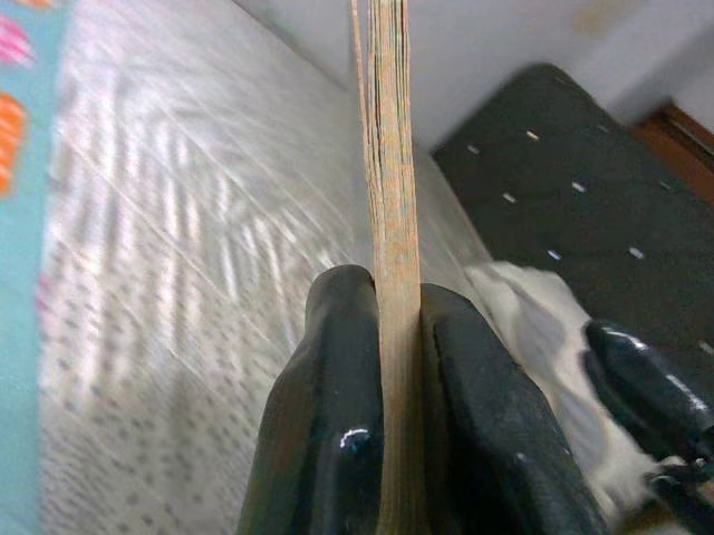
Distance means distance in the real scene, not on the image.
distance from the point at (282, 194) to the point at (88, 181) is roughly 30.9 centimeters
Taking depth into account, the point at (268, 118) and the pillow at (537, 322) are 72.1 centimeters apart.
The offset in depth of the point at (88, 181) relative to the point at (607, 356) is 22.5 centimeters.
Depth-wise, of the point at (282, 194) and the pillow at (537, 322), the nearer is the point at (282, 194).
Along the camera's viewing axis, the point at (669, 428) is 19.5 centimeters out.
The photo places the point at (222, 266) at a depth of 50.4 centimeters.
In the depth comparison of the point at (268, 118) and the point at (37, 173), the closer one is the point at (37, 173).
